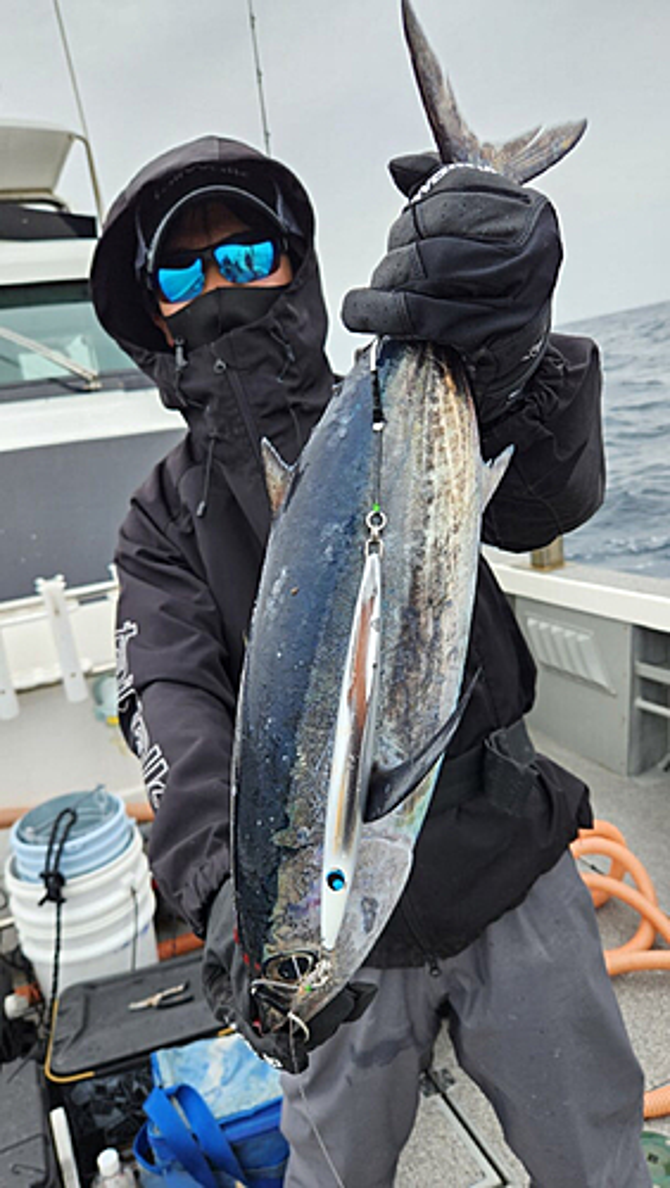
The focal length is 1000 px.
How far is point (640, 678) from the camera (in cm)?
222.3
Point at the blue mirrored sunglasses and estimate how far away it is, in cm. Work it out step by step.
Pixel: (226, 260)
Edges: (153, 283), (281, 248)
Size in the image = √((281 - 153)² + (283 - 248)²) = 133 px
Real size ≈ 14.3 cm
Distance from the camera = focal length · real size / size in the image = 1000 · 14.3 / 133 = 107.5 cm
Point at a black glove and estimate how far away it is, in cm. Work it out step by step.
Pixel: (466, 274)
Edges: (433, 153), (502, 409)
Size in the image = √((502 - 433)² + (409 - 153)²) = 265 px
Real size ≈ 23.1 cm
Distance from the camera = focal length · real size / size in the image = 1000 · 23.1 / 265 = 87.2 cm
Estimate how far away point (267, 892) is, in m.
0.826
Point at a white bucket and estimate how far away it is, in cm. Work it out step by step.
Pixel: (89, 920)
Edges: (22, 944), (153, 896)
Size in the image = √((153 - 22)² + (944 - 896)²) = 140 px
Real size ≈ 25.9 cm
Distance from the camera = focal length · real size / size in the image = 1000 · 25.9 / 140 = 185.0 cm
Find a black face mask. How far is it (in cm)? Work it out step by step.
Pixel: (222, 312)
Edges: (169, 331), (286, 286)
Size in the image = √((286 - 169)² + (331 - 286)²) = 125 px
Real size ≈ 13.4 cm
Distance from the camera = focal length · real size / size in the image = 1000 · 13.4 / 125 = 107.2 cm
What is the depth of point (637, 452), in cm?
213.5
